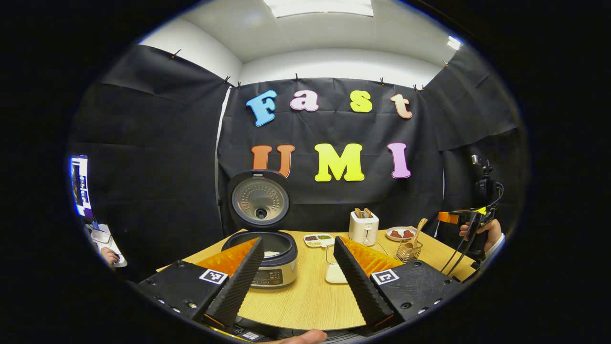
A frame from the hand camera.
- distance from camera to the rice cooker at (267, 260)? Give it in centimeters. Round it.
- Approximately 32 cm
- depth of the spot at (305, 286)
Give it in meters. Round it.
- Approximately 0.35 m
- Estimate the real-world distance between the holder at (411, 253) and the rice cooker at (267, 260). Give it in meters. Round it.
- Approximately 0.50 m
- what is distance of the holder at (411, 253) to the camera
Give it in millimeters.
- Approximately 383 mm
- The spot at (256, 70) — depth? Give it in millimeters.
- Approximately 1632 mm
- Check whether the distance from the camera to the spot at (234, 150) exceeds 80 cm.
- Yes
